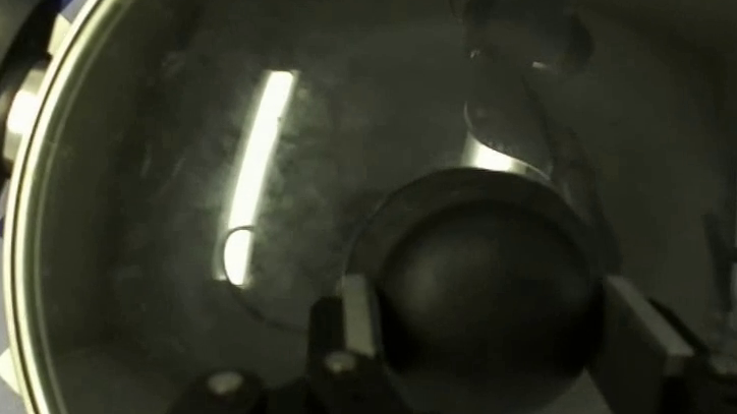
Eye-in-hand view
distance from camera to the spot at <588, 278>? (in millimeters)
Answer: 160
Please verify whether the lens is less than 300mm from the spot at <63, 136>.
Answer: Yes.
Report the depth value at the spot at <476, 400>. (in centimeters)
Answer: 15.6
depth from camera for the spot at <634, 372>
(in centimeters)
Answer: 14.1
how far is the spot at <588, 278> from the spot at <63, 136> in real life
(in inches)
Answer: 5.7
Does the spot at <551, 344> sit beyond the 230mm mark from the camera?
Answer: No.
